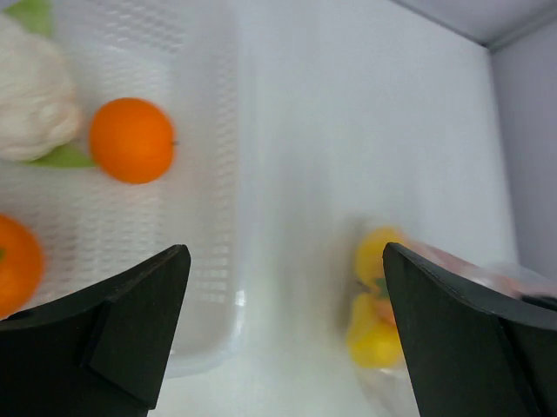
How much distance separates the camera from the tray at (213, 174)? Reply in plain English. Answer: The tray at (213, 174) sits 0.320 metres from the camera.
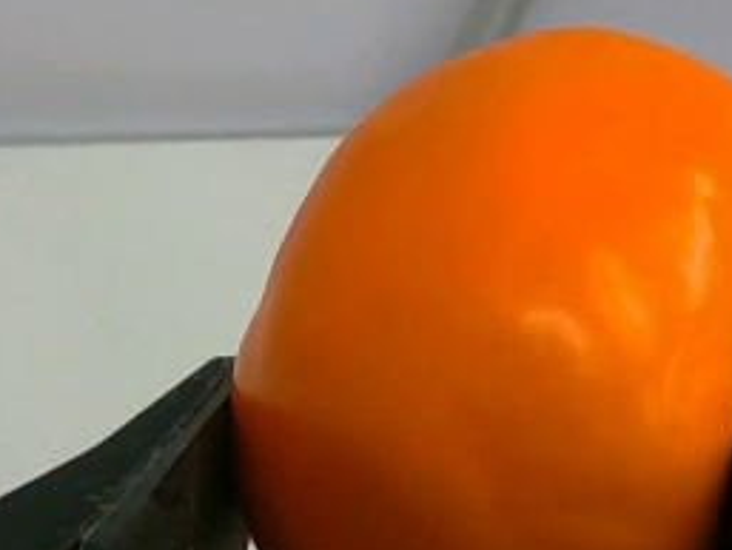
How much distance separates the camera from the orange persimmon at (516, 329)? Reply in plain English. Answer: The orange persimmon at (516, 329) sits 0.105 metres from the camera.
